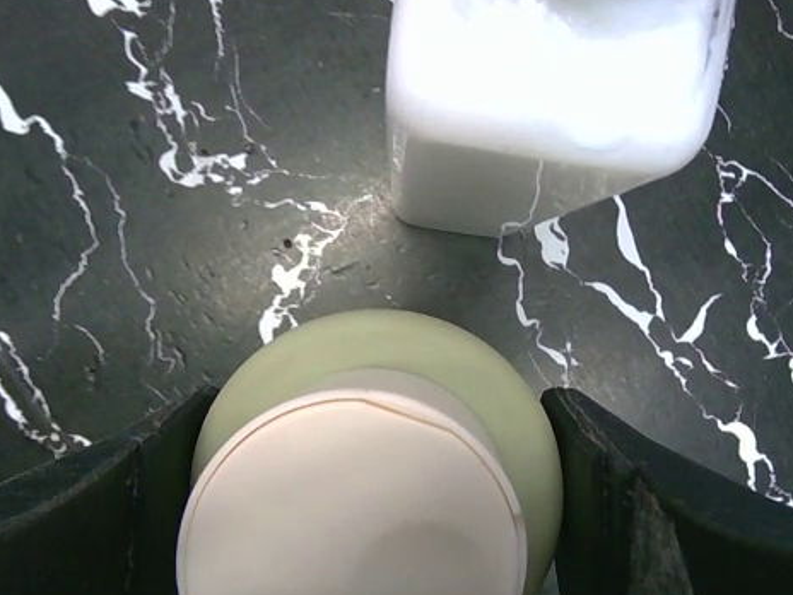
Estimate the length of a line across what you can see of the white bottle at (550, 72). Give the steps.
Real size ~ 4.5 cm
Edges: (387, 72), (723, 72)
Size in pixels = 723 - 387 = 336 px
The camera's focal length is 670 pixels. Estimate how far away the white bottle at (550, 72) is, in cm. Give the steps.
Depth = focal length * real size / size in pixels = 670 * 4.5 / 336 = 9.0 cm
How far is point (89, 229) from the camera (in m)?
0.244
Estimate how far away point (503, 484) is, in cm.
9.5
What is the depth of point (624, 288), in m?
0.253
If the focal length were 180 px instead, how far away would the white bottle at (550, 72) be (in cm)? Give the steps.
Depth = focal length * real size / size in pixels = 180 * 4.5 / 336 = 2.4 cm
